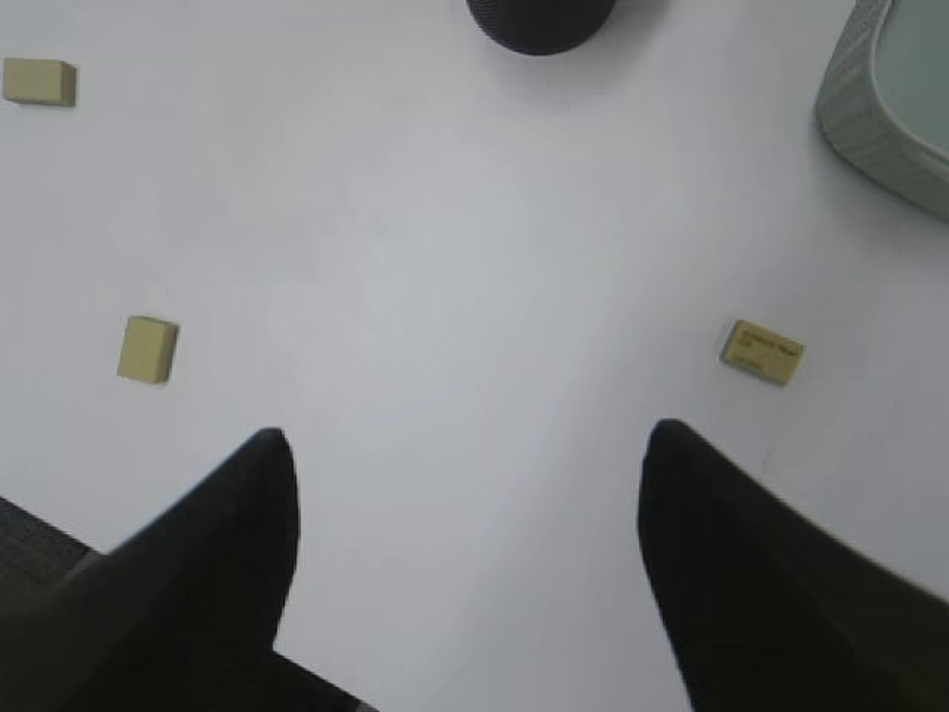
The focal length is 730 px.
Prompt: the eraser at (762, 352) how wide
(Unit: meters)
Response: 0.022 meters.

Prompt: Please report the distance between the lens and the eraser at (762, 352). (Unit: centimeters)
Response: 34.7 centimeters.

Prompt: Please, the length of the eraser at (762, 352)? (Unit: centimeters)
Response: 3.5 centimeters.

